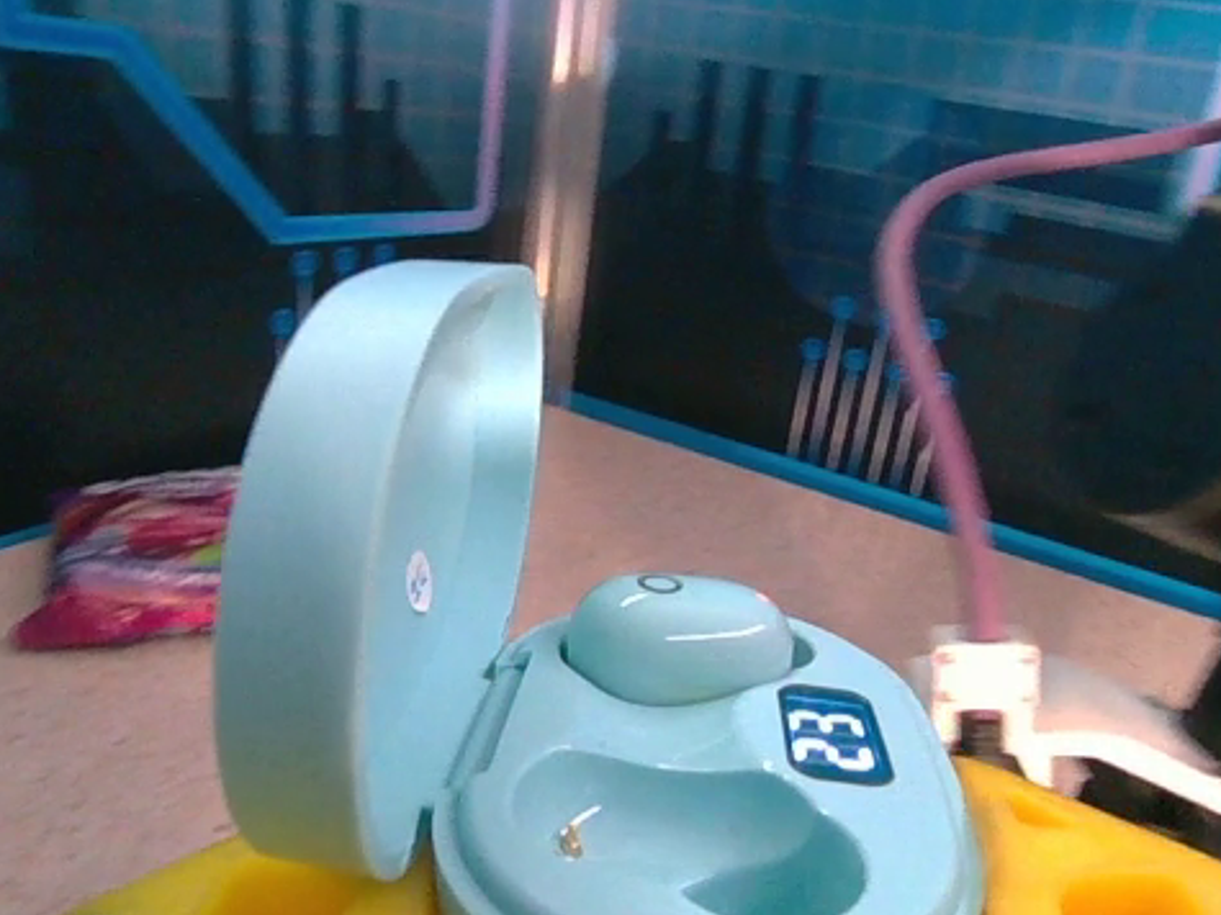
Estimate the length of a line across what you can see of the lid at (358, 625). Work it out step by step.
True size: about 3.9 cm
Edges: (312, 861), (431, 264)
Size in the image = sqrt((431 - 312)^2 + (861 - 264)^2) = 609 px
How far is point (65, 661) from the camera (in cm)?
43.6
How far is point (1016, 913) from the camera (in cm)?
6.3
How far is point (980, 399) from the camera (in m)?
0.772
